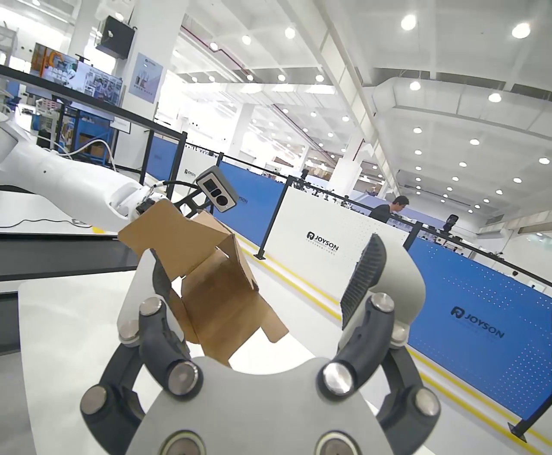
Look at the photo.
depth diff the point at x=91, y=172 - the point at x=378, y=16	-2.90 m.
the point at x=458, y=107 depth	4.13 m.
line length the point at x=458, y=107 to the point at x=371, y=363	6.26 m.
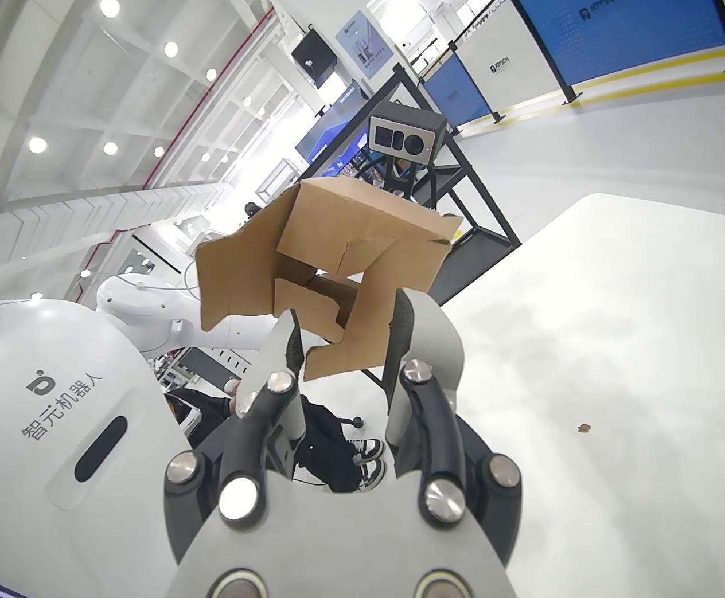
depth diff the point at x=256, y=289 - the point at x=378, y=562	0.13 m.
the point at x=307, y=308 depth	0.20 m.
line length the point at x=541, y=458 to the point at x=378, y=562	0.40 m.
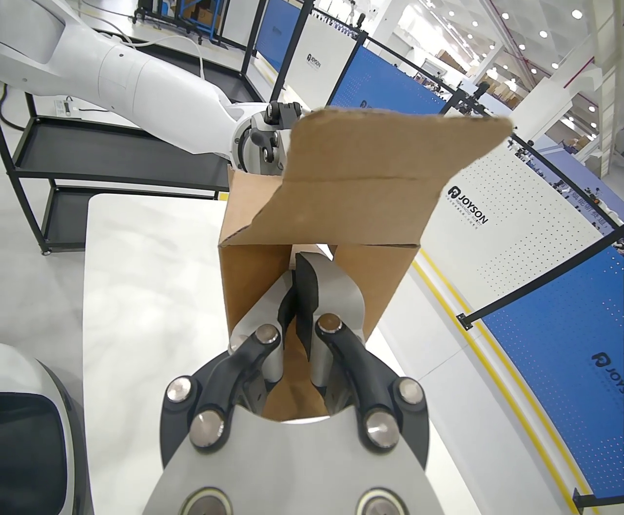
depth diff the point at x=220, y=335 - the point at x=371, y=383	0.37 m.
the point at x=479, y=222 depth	1.65 m.
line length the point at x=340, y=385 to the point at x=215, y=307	0.43 m.
